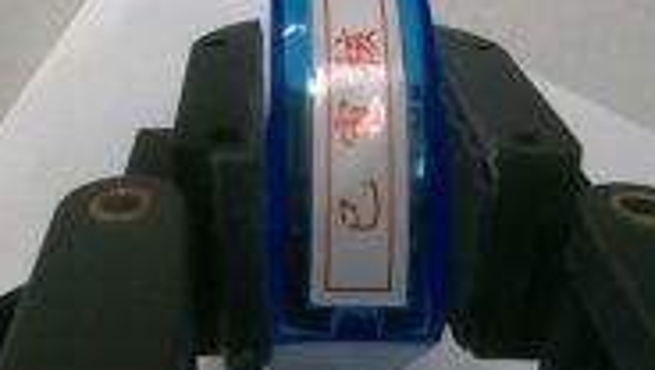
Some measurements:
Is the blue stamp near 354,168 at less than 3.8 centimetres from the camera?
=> No
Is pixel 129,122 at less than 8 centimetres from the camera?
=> No
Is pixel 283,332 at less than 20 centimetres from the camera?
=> Yes
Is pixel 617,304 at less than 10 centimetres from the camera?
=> Yes
